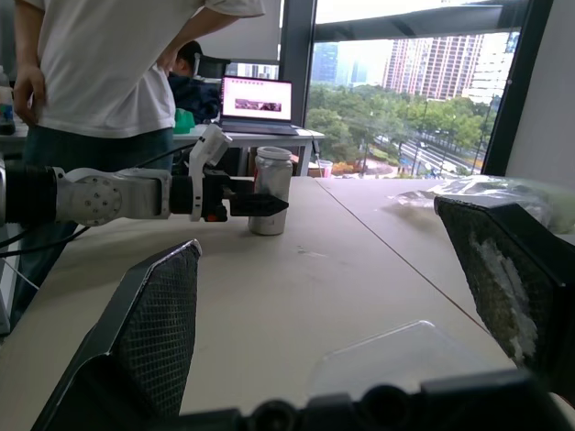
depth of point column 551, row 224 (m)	0.584
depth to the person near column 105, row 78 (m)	0.837
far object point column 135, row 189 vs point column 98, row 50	point column 98, row 50
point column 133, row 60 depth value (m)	0.849
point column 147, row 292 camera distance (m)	0.072
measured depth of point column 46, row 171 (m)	0.347
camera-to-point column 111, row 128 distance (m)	0.863
